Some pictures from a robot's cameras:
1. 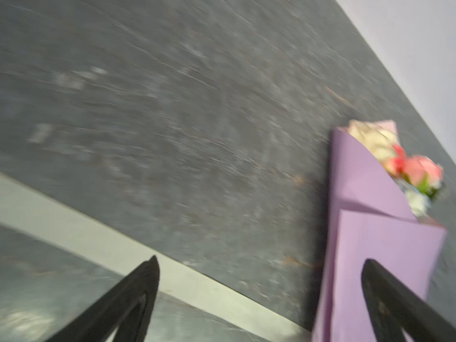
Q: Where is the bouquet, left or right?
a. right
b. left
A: a
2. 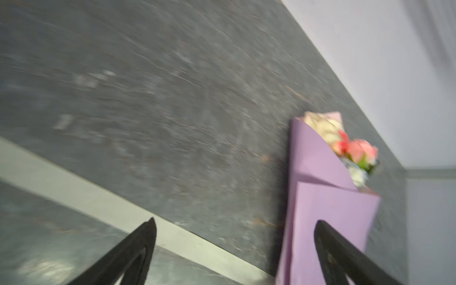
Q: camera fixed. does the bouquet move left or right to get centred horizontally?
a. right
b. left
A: b
